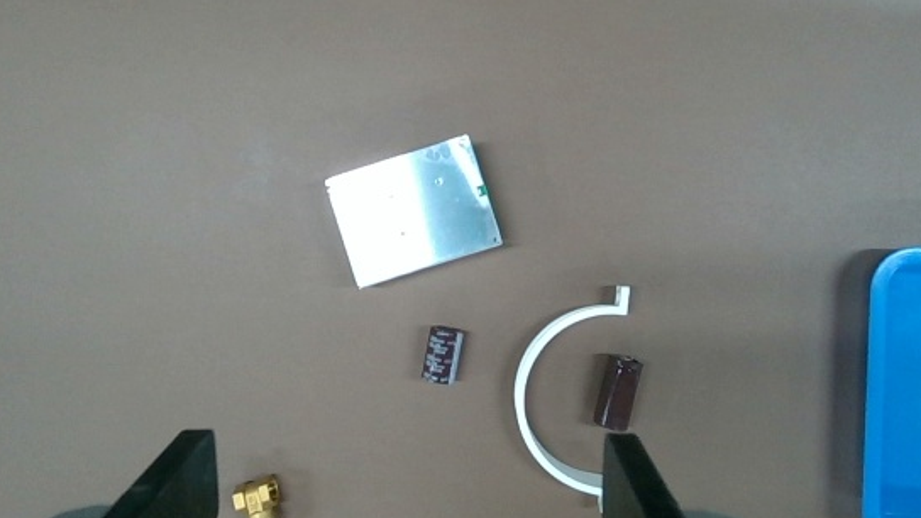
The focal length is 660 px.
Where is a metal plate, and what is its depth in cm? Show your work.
Position in the image: (413, 212)
Edge pixels: (342, 234), (484, 189)
Size in the image = √((484 - 342)² + (234 - 189)²) = 149 px
True size ≈ 12.8 cm
Distance from the camera = focal length · true size / size in the image = 660 · 12.8 / 149 = 56.7 cm
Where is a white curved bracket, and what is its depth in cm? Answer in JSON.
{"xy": [583, 479], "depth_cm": 57.5}
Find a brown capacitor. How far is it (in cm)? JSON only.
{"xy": [620, 383], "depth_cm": 56.5}
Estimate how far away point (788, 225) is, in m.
0.587
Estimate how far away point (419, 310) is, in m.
0.600
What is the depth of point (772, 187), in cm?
58.7
